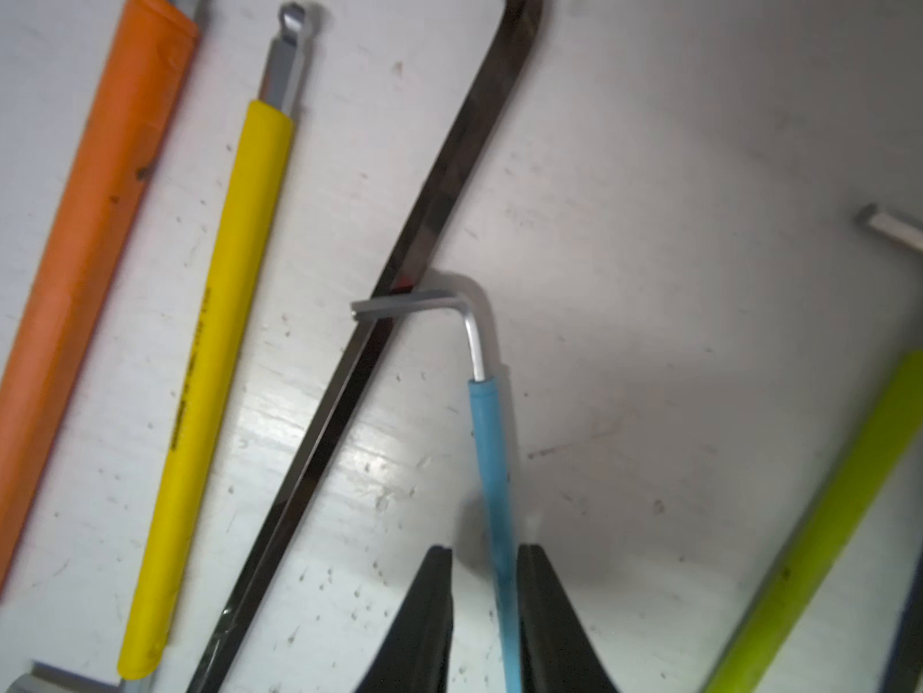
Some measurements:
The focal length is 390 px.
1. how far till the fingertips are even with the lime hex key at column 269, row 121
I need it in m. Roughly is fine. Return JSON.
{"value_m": 0.03}
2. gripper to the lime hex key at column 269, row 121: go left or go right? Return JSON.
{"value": "left"}
